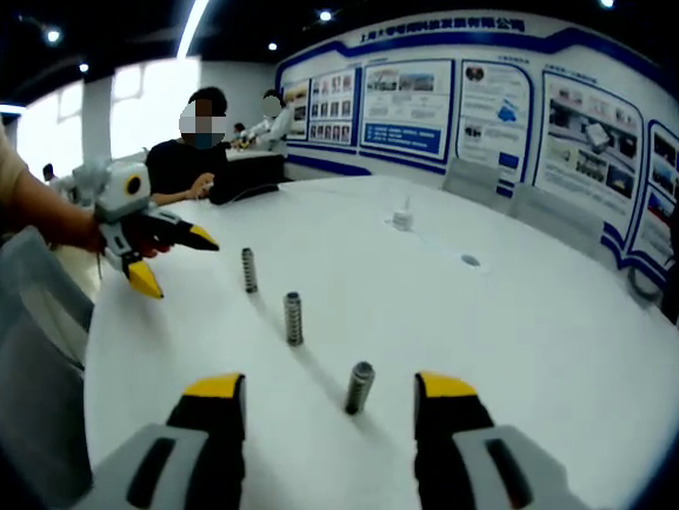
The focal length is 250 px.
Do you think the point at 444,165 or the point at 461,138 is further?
the point at 444,165

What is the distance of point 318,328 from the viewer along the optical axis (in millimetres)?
253

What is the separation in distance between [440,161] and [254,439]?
2399 mm

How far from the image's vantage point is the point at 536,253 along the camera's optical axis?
1.621 ft

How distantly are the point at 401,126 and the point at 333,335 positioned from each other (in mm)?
2557

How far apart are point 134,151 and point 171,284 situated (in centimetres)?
402.4

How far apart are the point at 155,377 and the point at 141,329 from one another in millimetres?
78

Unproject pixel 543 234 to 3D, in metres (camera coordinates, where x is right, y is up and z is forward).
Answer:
(0.724, 0.074, 0.660)

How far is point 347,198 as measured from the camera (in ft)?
2.360

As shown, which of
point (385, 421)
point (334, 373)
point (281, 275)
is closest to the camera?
point (385, 421)

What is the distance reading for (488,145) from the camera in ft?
5.395

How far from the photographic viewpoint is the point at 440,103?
1.841 meters

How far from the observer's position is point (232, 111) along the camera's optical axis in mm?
3624

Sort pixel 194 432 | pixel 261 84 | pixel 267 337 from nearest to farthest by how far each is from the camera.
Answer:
pixel 194 432 → pixel 267 337 → pixel 261 84

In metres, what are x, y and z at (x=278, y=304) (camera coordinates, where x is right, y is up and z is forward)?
(-0.072, -0.058, 0.282)

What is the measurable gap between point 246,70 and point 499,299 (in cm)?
507.1

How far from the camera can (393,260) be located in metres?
0.398

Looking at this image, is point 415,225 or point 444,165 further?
point 444,165

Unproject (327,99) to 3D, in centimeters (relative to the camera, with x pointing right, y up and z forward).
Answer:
(-14.8, 219.4, 301.0)

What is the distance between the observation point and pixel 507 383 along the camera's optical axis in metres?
0.184

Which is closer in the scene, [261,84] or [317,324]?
[317,324]

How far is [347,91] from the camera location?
2.689m

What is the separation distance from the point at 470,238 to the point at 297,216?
0.409 metres
